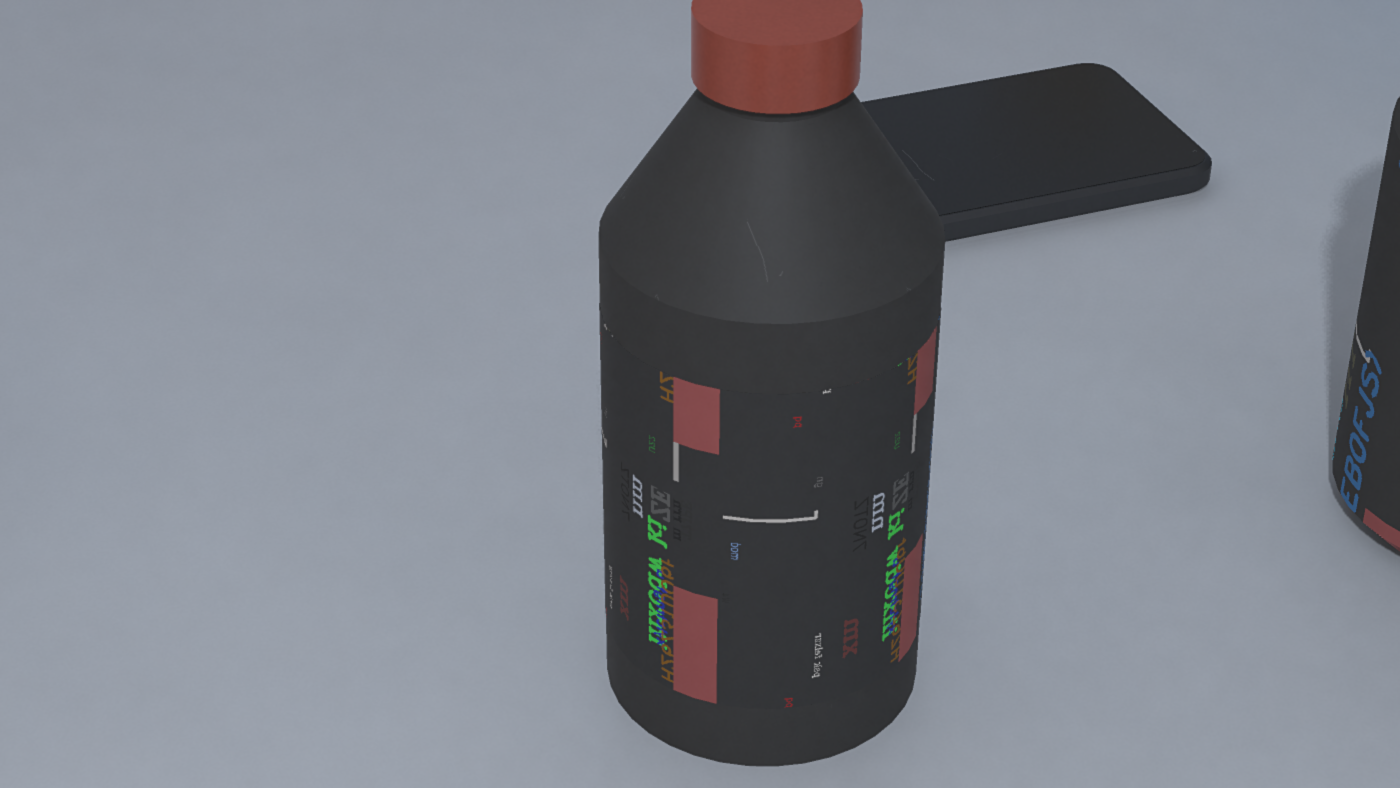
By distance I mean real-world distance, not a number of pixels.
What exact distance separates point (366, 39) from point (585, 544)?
257 millimetres

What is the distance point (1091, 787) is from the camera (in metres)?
0.50

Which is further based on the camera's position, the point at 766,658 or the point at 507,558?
the point at 507,558

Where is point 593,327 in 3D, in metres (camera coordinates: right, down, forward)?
(-0.026, -0.016, 0.639)

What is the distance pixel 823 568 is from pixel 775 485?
0.02 m

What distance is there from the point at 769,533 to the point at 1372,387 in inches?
6.03

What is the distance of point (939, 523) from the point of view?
22.55 inches

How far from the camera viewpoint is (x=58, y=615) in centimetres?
54.5

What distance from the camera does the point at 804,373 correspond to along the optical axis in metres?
0.46

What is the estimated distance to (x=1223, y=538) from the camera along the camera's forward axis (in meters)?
0.57

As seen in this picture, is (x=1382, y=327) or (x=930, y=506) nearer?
(x=1382, y=327)

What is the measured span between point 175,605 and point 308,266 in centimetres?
13.9

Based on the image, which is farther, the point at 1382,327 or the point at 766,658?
the point at 1382,327

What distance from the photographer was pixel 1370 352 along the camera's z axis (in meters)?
0.55

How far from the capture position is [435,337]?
0.64m

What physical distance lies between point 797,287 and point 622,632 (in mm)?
95

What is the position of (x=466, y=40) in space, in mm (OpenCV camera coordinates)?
(-70, -105, 769)

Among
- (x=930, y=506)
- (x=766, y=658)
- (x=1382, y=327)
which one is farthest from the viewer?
(x=930, y=506)

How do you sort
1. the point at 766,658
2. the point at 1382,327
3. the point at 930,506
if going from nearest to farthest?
the point at 766,658, the point at 1382,327, the point at 930,506

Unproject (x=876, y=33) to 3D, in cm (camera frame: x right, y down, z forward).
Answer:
(5.3, -10.8, 77.5)

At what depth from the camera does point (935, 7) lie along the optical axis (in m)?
0.79

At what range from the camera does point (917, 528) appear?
0.50 m

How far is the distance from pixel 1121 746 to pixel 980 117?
0.25m
